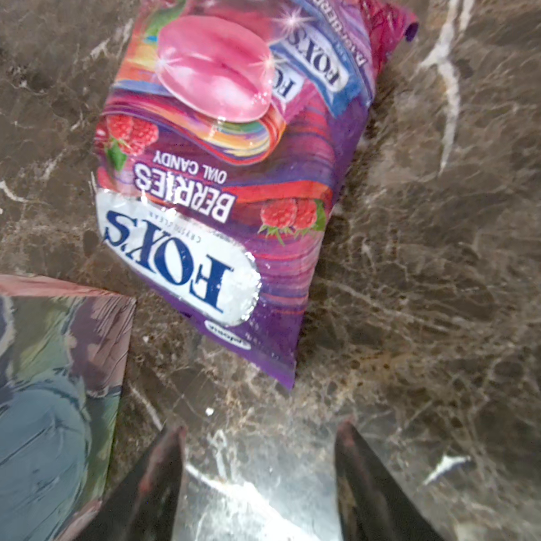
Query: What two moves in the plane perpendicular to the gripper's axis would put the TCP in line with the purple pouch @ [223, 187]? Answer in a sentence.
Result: The alignment correction needed for the purple pouch @ [223, 187] in the tool frame is 1.4 centimeters left and 6.1 centimeters up.
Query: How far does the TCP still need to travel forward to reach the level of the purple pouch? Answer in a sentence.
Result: Along where the gripper points, the separation between its tips and the purple pouch is 5.7 centimeters.
